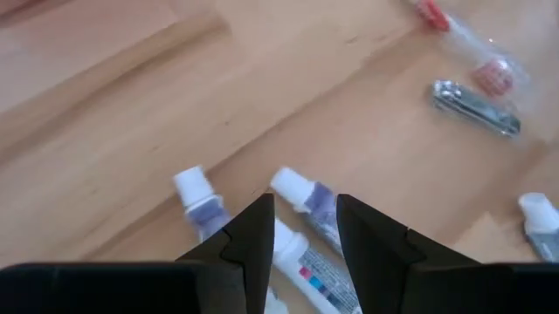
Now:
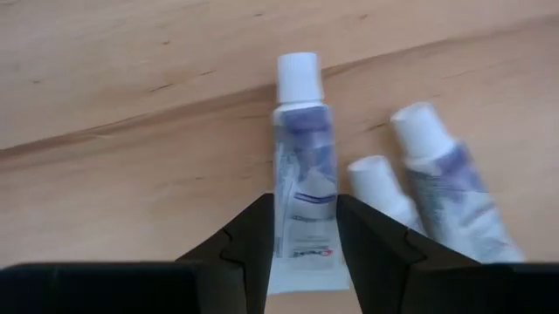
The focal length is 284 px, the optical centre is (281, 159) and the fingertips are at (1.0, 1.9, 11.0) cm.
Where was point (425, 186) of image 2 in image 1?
[311, 220]
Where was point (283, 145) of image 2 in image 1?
[201, 232]
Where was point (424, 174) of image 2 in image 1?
[305, 212]
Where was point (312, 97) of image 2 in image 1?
[205, 194]
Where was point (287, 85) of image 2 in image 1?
[186, 193]
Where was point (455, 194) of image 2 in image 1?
[330, 218]
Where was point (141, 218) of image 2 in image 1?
out of view
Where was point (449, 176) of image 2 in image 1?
[319, 208]
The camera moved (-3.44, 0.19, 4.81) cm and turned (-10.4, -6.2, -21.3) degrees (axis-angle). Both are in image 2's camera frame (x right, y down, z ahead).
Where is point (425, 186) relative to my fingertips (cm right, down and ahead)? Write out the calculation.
In image 1: (311, 220)
Lens distortion: small
Corrected for the turn = (311, 220) rotated by (10.4, 6.2, 21.3) degrees = (326, 181)
Parallax in x = 326 - 425 = -99 px
Pixels from centre = 326 - 281 = 45 px
Depth = (focal length × move right - pixels from centre × move ahead) / parallax = (284 × (-3.44) - 45 × 4.81) / (-99) = (-976.96 - 216.45) / (-99) = -1193.41 / (-99) = 12.1 cm
Right of the camera = (x - centre x) × depth / focal length = (425 - 281) × 12.1 / 284 = 6.1 cm
Down from the camera = (y - centre y) × depth / focal length = (186 - 159) × 12.1 / 284 = 1.2 cm
From the fingertips = (right, down, depth) - fingertips = (6.1, 1.2, 12.1) - (1.0, 1.9, 11.0) = (5.1, -0.7, 1.1) cm
Is that point where the fingertips would close? no
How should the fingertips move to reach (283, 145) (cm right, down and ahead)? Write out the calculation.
In image 1: (201, 232)
Lens distortion: small
Corrected for the turn = (201, 232) rotated by (10.4, 6.2, 21.3) degrees = (223, 152)
Parallax in x = 223 - 283 = -60 px
Pixels from centre = 223 - 281 = -58 px
Depth = (focal length × move right - pixels from centre × move ahead) / parallax = (284 × (-3.44) - (-58) × 4.81) / (-60) = (-976.96 - (-278.98)) / (-60) = -697.98 / (-60) = 11.6 cm
Right of the camera = (x - centre x) × depth / focal length = (283 - 281) × 11.6 / 284 = 0.1 cm
Down from the camera = (y - centre y) × depth / focal length = (145 - 159) × 11.6 / 284 = -0.6 cm
From the fingertips = (right, down, depth) - fingertips = (0.1, -0.6, 11.6) - (1.0, 1.9, 11.0) = (-0.9, -2.5, 0.6) cm
Is that point where the fingertips would close? no
